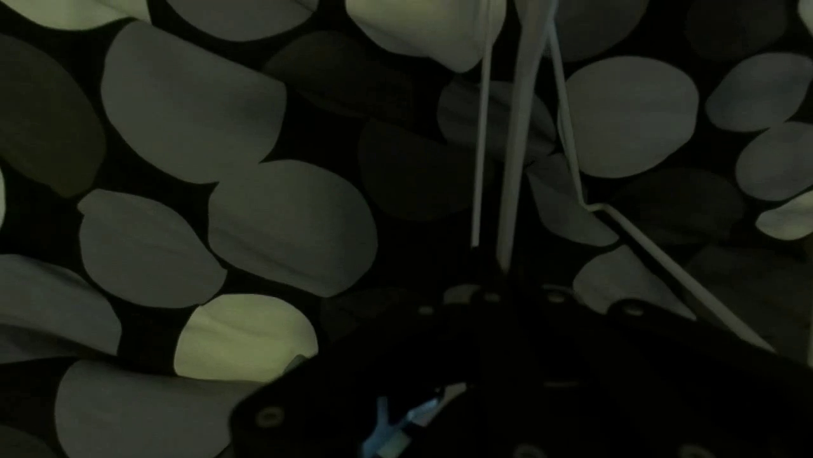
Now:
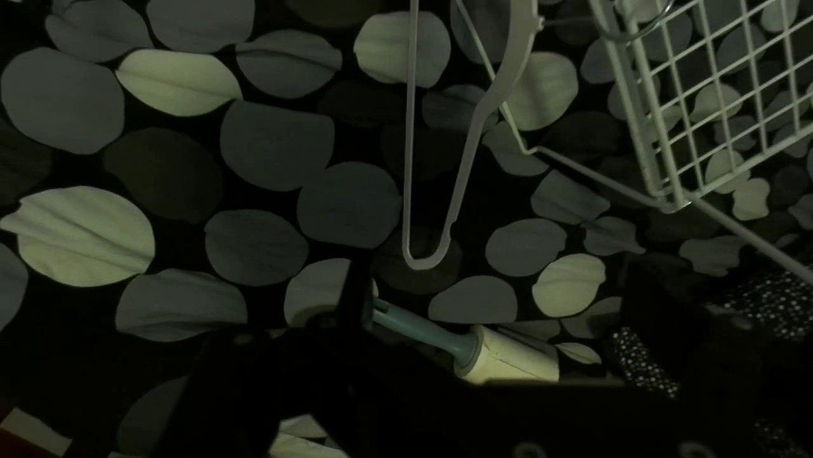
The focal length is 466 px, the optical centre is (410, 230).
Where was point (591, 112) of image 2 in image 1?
[703, 173]
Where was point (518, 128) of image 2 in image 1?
[580, 167]
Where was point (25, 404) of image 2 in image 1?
out of view
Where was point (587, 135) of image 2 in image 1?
[687, 205]
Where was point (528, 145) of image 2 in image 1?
[589, 199]
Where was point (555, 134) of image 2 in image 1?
[637, 192]
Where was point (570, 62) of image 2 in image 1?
[694, 85]
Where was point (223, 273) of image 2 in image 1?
[99, 277]
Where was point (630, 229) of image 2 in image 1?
hidden
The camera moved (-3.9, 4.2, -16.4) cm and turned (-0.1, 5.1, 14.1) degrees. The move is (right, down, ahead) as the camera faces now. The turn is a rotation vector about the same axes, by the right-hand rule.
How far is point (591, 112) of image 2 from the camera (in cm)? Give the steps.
Same point in image 1: (703, 173)
Lens distortion: small
With the camera's turn undone = (703, 173) rotated by (0.1, -5.1, -14.1) degrees = (627, 113)
Shift in x = 627 − 591 = 36 px
Pixels from centre = 627 − 410 = 217 px
Depth = (focal length × move right − pixels from centre × move ahead) ÷ shift = (466 × (-3.9) − 217 × (-16.4)) ÷ 36 = (-1817.4 − (-3558.8)) ÷ 36 = 1741.4 ÷ 36 = 48.4 cm
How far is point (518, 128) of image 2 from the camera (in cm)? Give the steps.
Same point in image 1: (580, 167)
Lens distortion: small
With the camera's turn undone = (580, 167) rotated by (0.1, -5.1, -14.1) degrees = (515, 134)
Shift in y = 134 − 128 = 6 px, too small to triangulate
Depth by eye ≈ 49.3 cm
